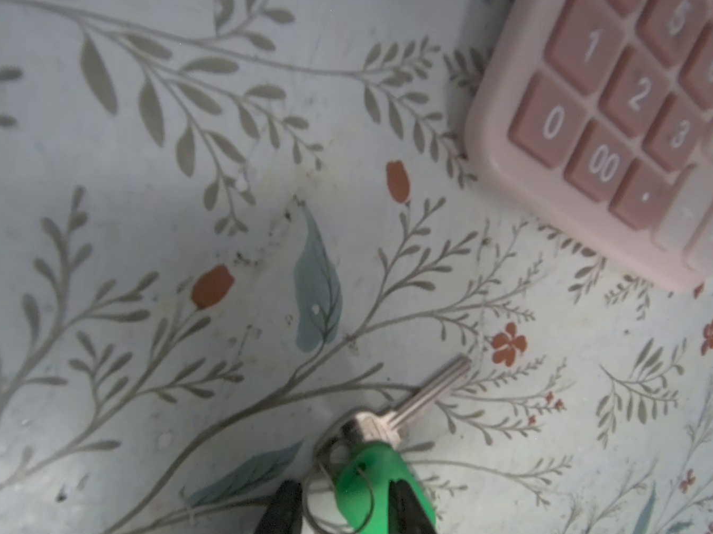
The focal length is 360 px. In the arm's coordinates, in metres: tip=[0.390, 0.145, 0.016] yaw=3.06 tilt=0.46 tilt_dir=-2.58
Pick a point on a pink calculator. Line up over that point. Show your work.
Pink calculator: at (648, 94)
Where the gripper would land: (342, 499)
Error right in the image ≈ 0.079 m
Error up in the image ≈ 0.098 m
Image right, in the arm's axes = (cos(yaw), sin(yaw)) = (cos(3.06), sin(3.06)) = (-0.997, 0.082)
Image up, in the arm's axes = (-sin(yaw), cos(yaw)) = (-0.082, -0.997)
Move = error right × image right + error up × image up = 0.079 × (-0.997, 0.082) + 0.098 × (-0.082, -0.997) = (-0.087, -0.091) m
Target = tip + move = (0.390, 0.145) + (-0.087, -0.091) = (0.303, 0.054) m
Distance to move = √((-0.087)² + (-0.091)²) = 0.126 m
Lined up to begin with (within 0.02 m)? 0.126 ≥ 0.02, so no
